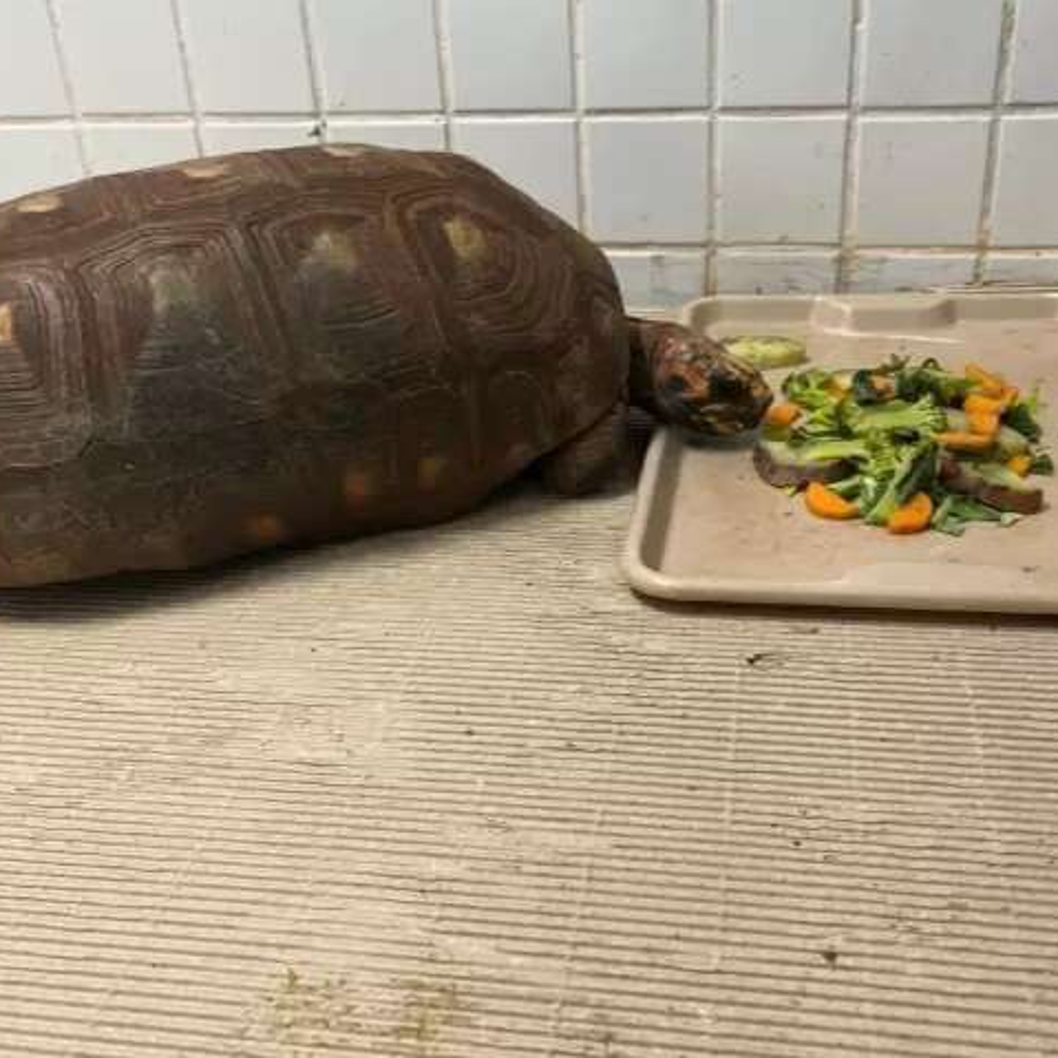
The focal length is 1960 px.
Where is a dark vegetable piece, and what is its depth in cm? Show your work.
Pixel: (990, 487)
Edge pixels: (942, 469), (1041, 504)
Size in pixels = √((1041 - 942)² + (504 - 469)²) = 105 px
Actual size ≈ 6.3 cm
Distance from the camera = focal length × actual size / size in pixels = 1960 × 6.3 / 105 = 117.6 cm
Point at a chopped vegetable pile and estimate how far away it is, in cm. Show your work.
Pixel: (906, 447)
Edge pixels: (760, 436), (1050, 458)
Size in pixels = √((1050 - 760)² + (458 - 436)²) = 291 px
Actual size ≈ 17.9 cm
Distance from the camera = focal length × actual size / size in pixels = 1960 × 17.9 / 291 = 120.6 cm
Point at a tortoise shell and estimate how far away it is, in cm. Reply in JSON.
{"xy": [213, 365], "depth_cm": 110.8}
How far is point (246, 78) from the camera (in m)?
1.473
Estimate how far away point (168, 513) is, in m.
1.123
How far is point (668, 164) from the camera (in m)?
1.451
